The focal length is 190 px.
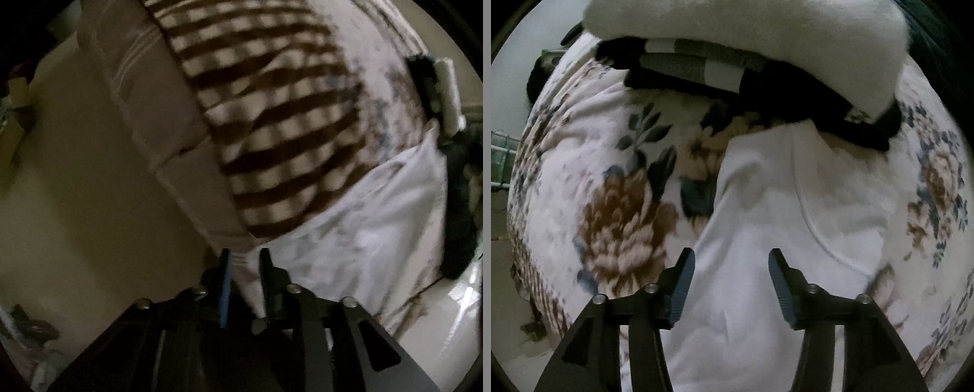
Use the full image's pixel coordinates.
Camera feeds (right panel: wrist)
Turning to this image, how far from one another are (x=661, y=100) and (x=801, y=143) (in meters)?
0.156

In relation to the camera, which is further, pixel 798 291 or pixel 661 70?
pixel 661 70

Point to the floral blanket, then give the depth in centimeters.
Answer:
(611, 211), 16.5 centimeters

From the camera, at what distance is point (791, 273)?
8.5cm

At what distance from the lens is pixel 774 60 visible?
0.092 metres

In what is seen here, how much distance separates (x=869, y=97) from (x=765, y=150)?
0.333ft

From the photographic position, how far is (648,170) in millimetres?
171

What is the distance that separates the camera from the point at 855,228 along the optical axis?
141 mm

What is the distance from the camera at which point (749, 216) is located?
0.158 metres

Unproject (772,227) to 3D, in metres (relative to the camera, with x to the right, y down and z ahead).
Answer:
(0.034, 0.020, 0.155)

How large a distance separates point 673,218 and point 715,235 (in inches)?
1.63

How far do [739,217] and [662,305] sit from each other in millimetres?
103

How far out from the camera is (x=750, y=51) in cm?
9.1

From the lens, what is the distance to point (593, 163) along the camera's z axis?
0.168 meters

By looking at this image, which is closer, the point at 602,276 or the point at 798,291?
the point at 798,291

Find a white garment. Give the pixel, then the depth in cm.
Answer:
(763, 229), 15.5 cm

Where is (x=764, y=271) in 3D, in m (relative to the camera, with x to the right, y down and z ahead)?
(0.026, 0.055, 0.142)

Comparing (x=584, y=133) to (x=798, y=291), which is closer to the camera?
(x=798, y=291)

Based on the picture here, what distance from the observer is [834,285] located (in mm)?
141
